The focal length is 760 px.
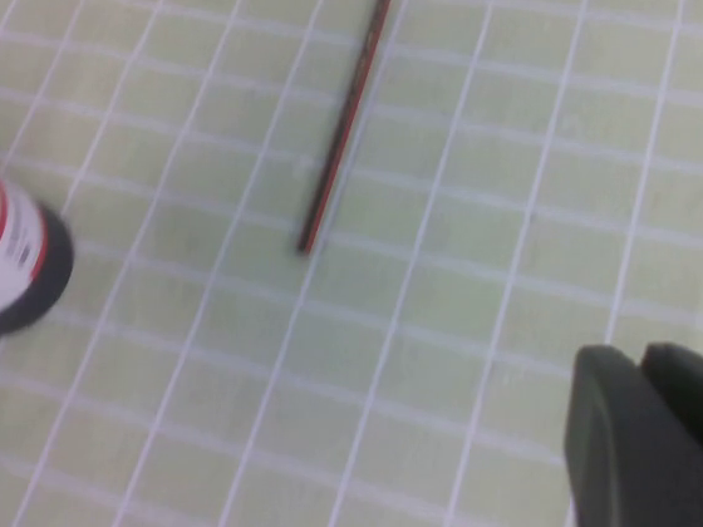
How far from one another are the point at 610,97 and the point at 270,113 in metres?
0.179

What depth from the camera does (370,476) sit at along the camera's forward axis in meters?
0.343

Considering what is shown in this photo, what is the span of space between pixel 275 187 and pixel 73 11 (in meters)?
0.183

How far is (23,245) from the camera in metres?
0.354

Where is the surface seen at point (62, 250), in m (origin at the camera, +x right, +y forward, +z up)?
(-0.147, 0.385, 0.007)

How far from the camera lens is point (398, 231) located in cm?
38.3

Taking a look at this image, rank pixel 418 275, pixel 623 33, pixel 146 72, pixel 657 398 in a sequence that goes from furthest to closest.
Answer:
1. pixel 146 72
2. pixel 623 33
3. pixel 418 275
4. pixel 657 398

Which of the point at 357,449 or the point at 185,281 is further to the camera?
the point at 185,281

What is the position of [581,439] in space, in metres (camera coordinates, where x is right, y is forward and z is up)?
(0.033, 0.111, -0.025)

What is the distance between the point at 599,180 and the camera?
377mm

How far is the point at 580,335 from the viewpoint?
0.352 meters

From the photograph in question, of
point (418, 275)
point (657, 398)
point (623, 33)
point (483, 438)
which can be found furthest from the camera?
point (623, 33)

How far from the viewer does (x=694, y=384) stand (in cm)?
9.3

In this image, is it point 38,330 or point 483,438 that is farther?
point 38,330

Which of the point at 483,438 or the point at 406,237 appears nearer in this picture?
the point at 483,438

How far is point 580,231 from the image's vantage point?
0.370m

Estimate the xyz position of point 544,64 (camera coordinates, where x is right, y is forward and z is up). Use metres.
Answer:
(0.102, 0.405, 0.106)

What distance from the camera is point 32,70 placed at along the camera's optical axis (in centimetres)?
45.3

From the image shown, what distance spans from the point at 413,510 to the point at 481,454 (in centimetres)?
3.8

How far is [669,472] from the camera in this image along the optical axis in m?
0.050

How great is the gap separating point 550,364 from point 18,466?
0.847 ft

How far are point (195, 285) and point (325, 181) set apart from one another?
3.41 inches

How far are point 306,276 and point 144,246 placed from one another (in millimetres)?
90
